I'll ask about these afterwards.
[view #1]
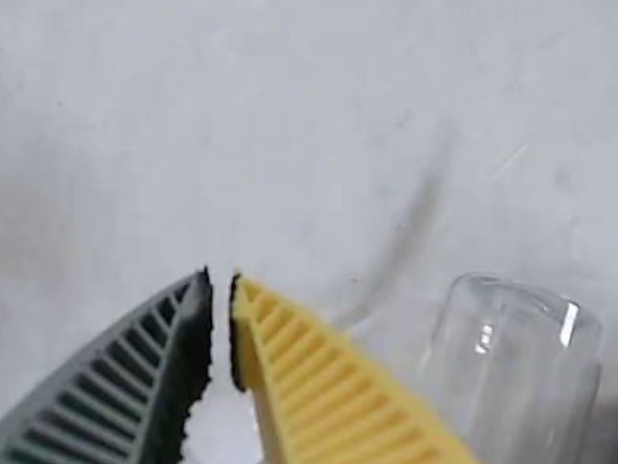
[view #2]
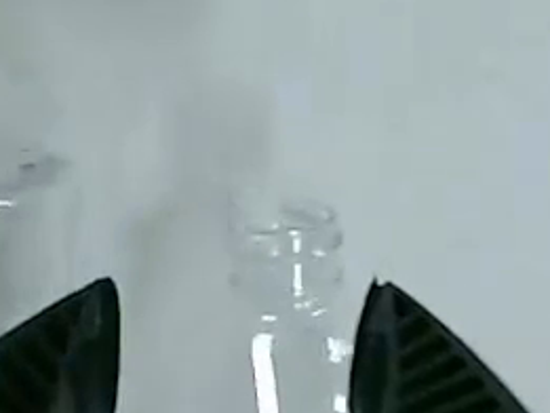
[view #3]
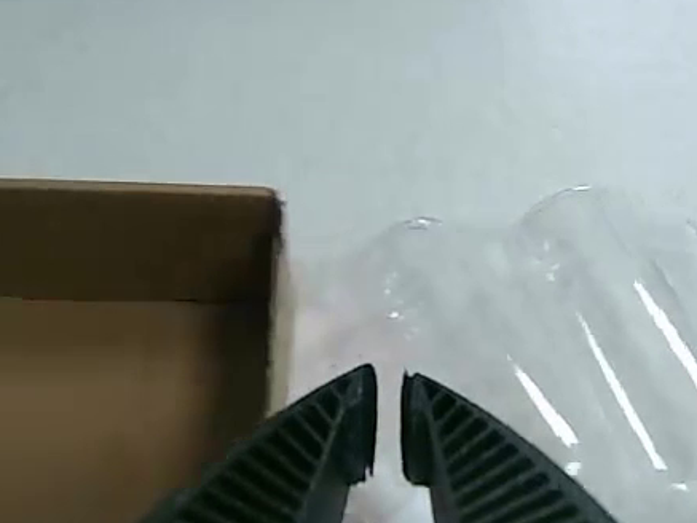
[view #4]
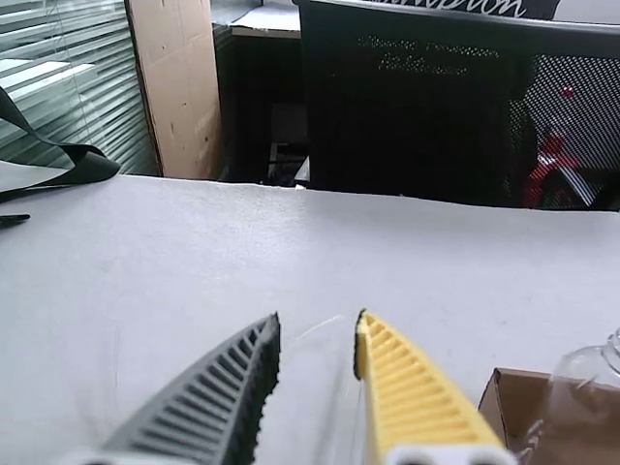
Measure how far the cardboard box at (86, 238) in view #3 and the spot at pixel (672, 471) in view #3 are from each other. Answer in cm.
19.0
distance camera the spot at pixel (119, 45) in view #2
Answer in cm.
16.7
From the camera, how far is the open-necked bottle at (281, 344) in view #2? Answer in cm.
18.9
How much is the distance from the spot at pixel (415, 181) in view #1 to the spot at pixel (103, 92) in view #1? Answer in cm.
10.7
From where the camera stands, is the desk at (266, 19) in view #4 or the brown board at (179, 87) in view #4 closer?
brown board
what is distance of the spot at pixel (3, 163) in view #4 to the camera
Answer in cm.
54.4
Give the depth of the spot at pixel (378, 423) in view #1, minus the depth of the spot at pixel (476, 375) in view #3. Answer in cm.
-13.4
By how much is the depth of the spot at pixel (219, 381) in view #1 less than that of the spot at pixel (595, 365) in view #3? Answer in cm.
3.4
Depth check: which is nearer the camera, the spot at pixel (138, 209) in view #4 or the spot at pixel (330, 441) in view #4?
spot at pixel (330, 441) in view #4
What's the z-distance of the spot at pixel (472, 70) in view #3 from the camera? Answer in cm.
33.3
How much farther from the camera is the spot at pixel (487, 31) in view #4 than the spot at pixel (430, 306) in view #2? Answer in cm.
20.3
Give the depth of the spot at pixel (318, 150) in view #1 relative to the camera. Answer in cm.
23.4
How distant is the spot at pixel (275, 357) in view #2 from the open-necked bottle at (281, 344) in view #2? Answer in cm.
0.3
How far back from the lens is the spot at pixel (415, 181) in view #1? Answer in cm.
23.7
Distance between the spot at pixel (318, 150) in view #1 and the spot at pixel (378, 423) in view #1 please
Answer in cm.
14.5
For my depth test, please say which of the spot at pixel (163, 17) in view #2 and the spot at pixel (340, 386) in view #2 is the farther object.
spot at pixel (340, 386) in view #2
